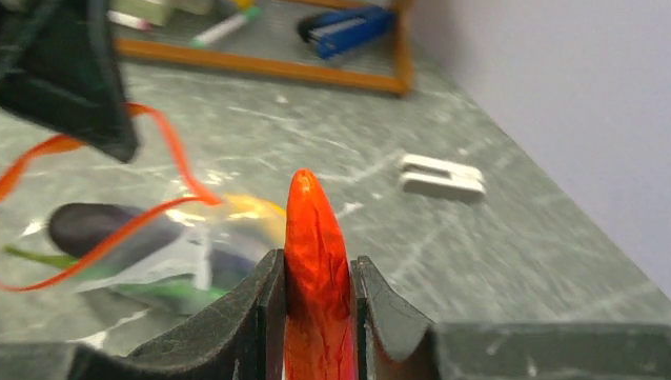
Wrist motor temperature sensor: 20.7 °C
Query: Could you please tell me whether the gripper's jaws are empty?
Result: No, they are holding a red-orange object.
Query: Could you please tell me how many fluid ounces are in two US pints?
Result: 32 US fluid ounces.
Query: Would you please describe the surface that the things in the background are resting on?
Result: They are resting on a grey surface with lighter, marble-like streaks.
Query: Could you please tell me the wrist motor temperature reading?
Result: It is 20.7 °C.
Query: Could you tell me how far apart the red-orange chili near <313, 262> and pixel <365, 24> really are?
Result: Straight line: 58.7 centimeters.
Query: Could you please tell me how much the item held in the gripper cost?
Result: I'm sorry, but I can't tell its price from a photo.
